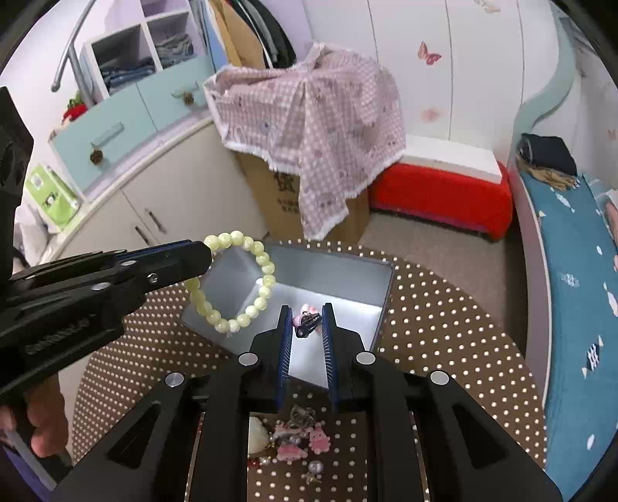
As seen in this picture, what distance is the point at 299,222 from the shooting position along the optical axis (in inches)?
42.77

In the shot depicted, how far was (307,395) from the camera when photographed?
0.568ft

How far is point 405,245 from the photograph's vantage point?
1.15m

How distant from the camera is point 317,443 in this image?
139 millimetres

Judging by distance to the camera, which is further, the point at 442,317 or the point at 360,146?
the point at 360,146

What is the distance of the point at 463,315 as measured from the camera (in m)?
0.18

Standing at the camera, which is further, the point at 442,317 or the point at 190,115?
the point at 190,115

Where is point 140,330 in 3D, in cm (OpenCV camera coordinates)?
(-21.7, 9.7, 25.3)

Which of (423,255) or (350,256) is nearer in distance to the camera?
(350,256)

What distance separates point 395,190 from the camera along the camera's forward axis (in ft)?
3.67

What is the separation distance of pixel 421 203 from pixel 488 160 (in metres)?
0.46

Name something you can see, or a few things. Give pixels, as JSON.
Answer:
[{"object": "bracelet", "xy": [263, 259]}]

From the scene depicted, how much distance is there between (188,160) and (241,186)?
31.8 cm

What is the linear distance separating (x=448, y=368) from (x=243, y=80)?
3.573 ft

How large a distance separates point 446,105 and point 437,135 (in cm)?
20.0

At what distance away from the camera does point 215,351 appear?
21.7cm

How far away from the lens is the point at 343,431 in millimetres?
146

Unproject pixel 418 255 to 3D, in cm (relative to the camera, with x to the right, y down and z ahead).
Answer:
(56.9, -1.0, 109.0)
